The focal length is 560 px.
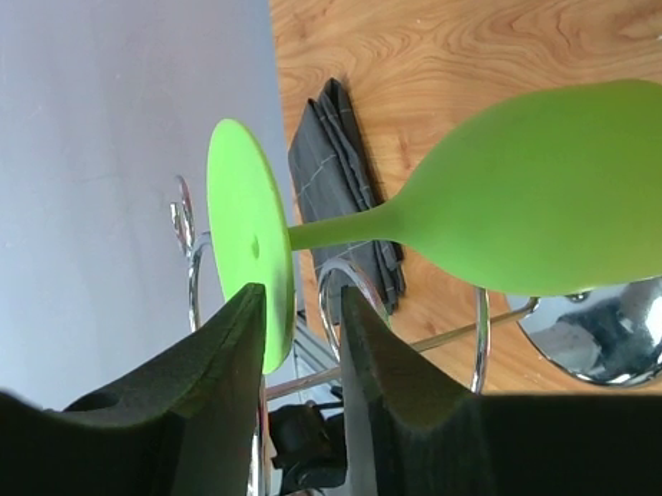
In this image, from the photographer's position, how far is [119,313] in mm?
828

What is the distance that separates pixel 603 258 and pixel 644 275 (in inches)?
1.36

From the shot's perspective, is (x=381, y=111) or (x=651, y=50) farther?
(x=381, y=111)

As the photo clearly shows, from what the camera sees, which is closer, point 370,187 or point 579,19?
point 579,19

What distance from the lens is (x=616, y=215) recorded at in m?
0.182

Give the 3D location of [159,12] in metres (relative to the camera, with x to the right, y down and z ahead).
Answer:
(-0.240, -0.331, 0.764)

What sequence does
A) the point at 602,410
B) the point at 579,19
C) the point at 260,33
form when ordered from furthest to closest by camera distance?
the point at 260,33
the point at 579,19
the point at 602,410

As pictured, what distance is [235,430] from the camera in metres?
0.102

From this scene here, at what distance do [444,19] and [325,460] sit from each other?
45.0 cm

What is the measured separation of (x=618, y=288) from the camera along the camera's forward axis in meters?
0.315

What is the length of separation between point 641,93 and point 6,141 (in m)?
0.755

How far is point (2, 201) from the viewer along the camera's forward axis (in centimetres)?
73.3

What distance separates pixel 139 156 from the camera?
0.794m

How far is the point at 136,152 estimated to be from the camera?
79.1 cm

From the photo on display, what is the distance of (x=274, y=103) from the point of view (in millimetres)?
858

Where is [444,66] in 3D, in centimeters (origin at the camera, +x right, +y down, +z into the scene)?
(9.2, -14.6, 44.5)

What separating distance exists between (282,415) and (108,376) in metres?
0.358
